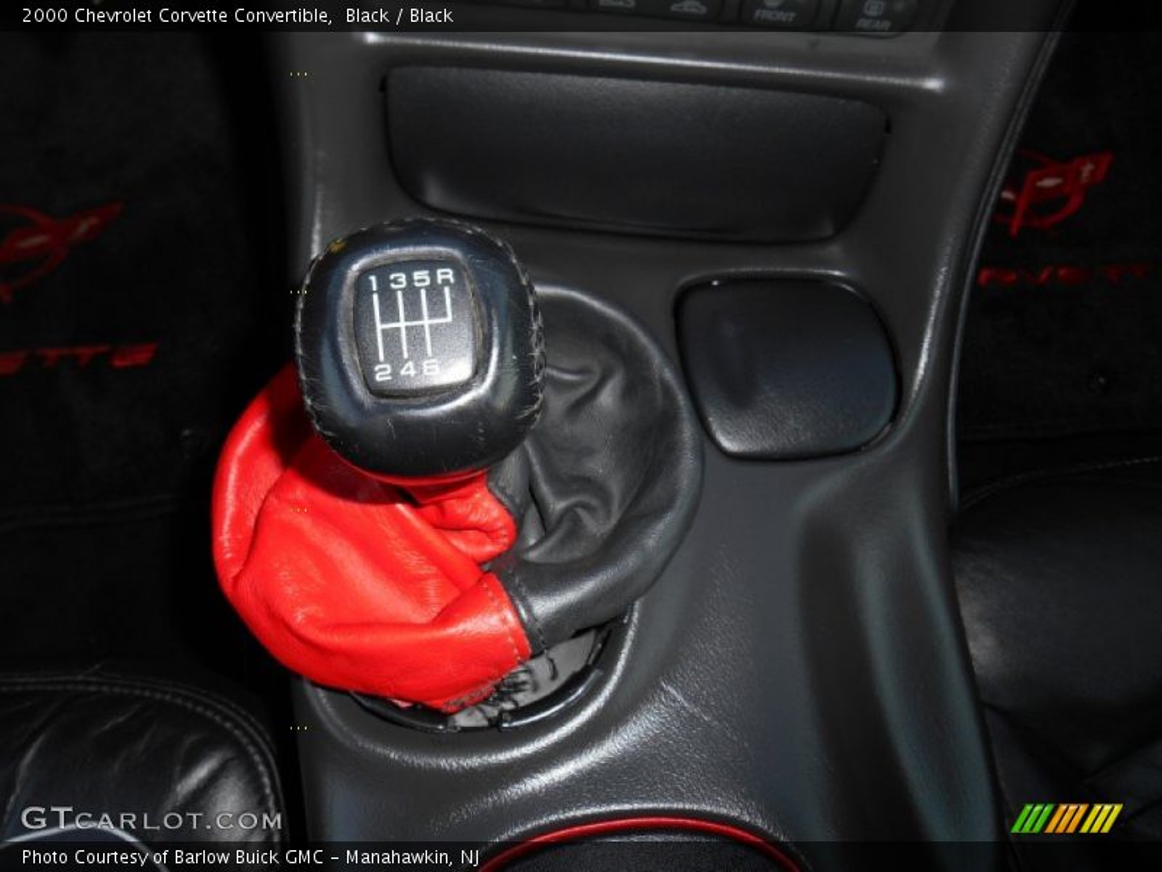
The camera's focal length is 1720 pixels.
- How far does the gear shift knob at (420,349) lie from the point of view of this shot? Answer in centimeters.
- 38.1 centimetres.
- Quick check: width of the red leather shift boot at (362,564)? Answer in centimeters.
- 9.4 centimetres.
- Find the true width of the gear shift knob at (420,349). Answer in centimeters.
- 5.9 centimetres.
